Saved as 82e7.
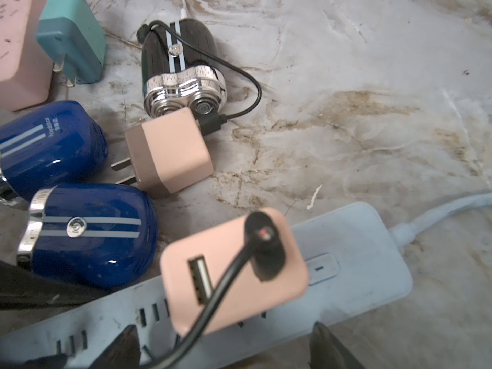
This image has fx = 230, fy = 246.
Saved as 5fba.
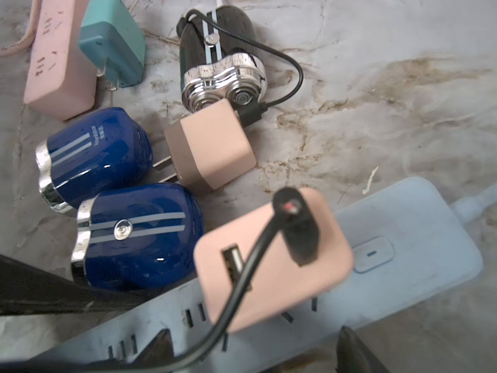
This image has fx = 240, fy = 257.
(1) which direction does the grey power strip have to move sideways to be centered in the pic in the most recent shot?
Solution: Left.
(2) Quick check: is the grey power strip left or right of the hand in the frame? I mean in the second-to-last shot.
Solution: Right.
